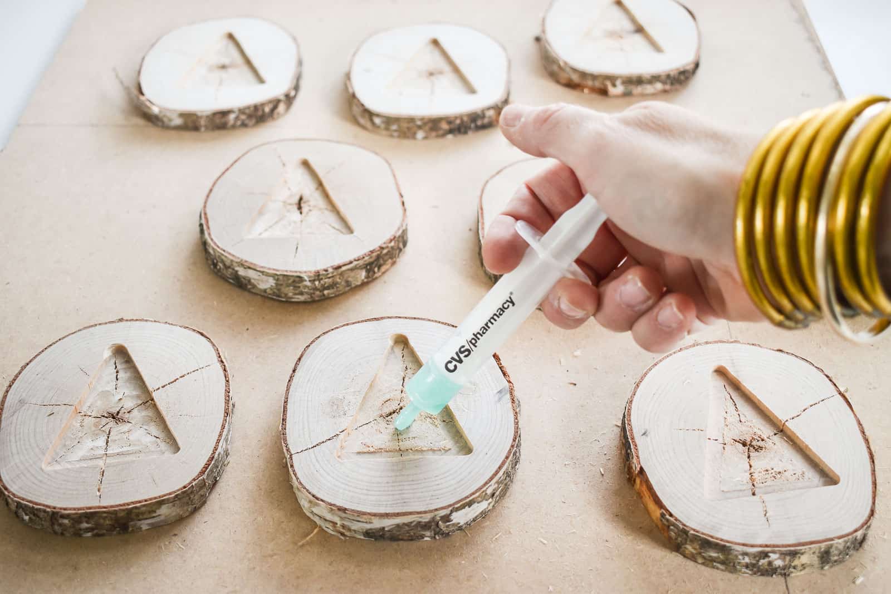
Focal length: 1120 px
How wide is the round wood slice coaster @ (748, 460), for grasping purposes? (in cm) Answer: 9.1 cm wide.
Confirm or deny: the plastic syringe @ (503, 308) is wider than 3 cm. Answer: No.
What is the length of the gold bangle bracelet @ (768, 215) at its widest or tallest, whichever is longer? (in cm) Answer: 5.7 cm.
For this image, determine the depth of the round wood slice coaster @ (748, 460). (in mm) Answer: Approximately 445 mm.
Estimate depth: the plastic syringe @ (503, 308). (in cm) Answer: About 39.1 cm.
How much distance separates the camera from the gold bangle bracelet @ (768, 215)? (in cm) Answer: Roughly 34.1 cm from the viewpoint.
